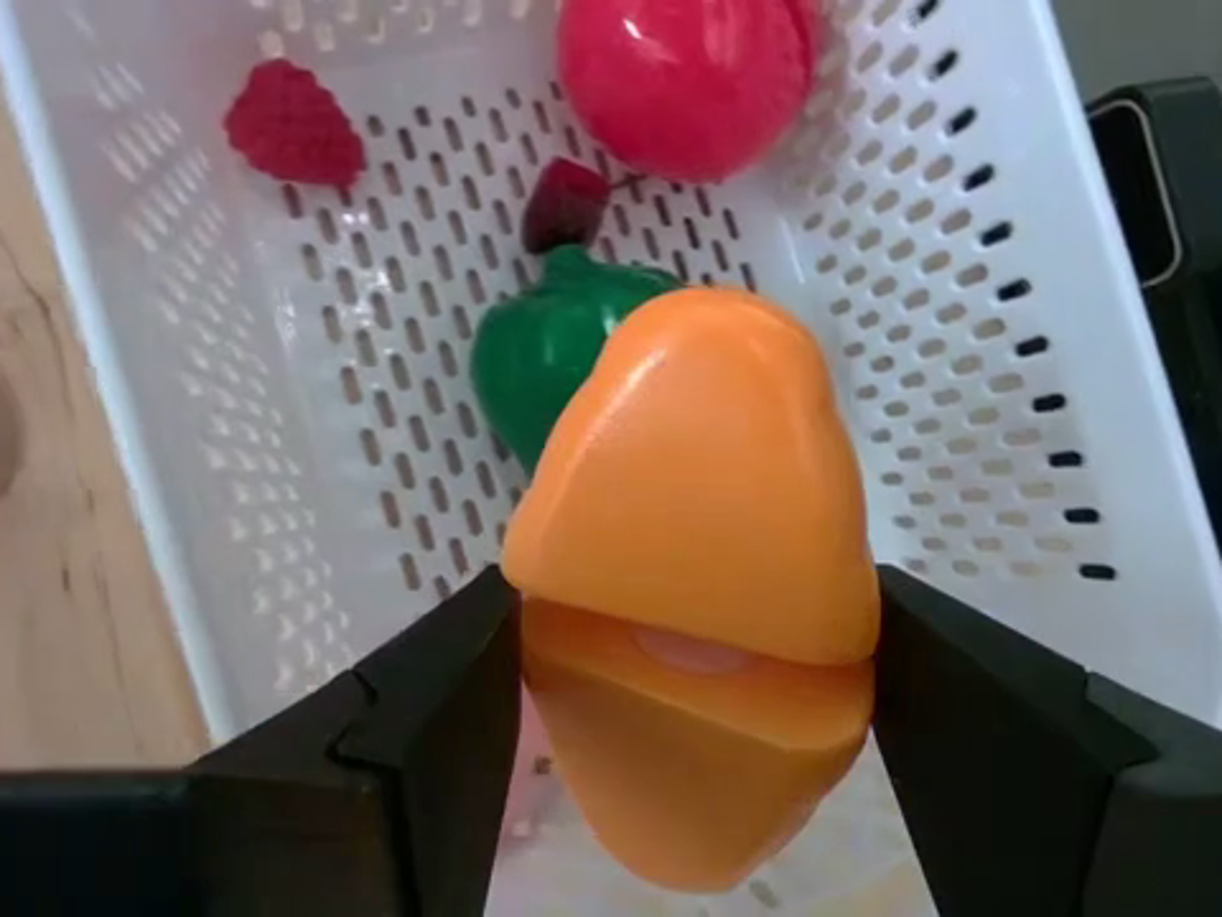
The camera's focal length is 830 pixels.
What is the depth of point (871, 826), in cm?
16.4
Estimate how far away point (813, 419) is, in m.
0.089
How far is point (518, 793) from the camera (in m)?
0.195
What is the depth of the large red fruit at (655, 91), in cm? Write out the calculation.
Physical size ≈ 5.2 cm
Edges: (566, 91), (810, 91)
Size in pixels = 810 − 566 = 244 px
Distance from the camera = focal length × physical size / size in pixels = 830 × 5.2 / 244 = 17.7 cm
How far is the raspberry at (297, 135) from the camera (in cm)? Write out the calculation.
Physical size ≈ 2.1 cm
Edges: (274, 176), (324, 91)
Size in pixels = √((324 − 274)² + (176 − 91)²) = 99 px
Distance from the camera = focal length × physical size / size in pixels = 830 × 2.1 / 99 = 17.6 cm
